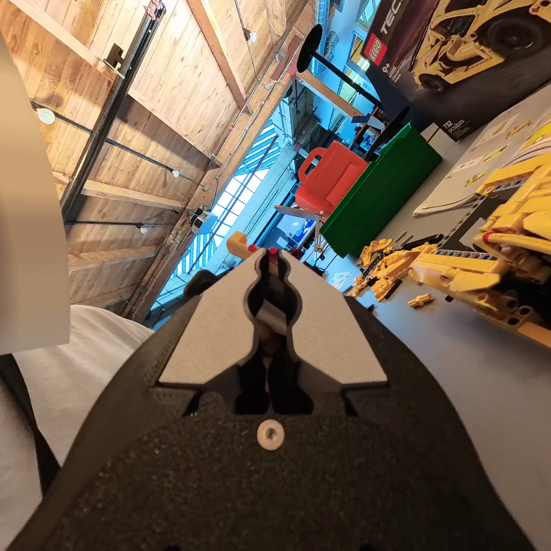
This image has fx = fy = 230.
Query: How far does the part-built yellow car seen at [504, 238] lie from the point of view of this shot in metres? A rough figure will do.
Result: approximately 0.11 meters
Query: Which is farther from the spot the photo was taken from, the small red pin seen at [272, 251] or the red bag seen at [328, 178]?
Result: the red bag
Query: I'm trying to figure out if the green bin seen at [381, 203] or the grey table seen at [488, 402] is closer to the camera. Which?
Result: the grey table
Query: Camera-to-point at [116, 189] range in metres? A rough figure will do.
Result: approximately 3.36 meters
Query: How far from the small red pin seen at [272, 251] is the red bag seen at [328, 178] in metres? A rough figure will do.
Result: approximately 1.01 meters
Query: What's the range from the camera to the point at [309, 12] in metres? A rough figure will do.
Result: approximately 4.23 meters
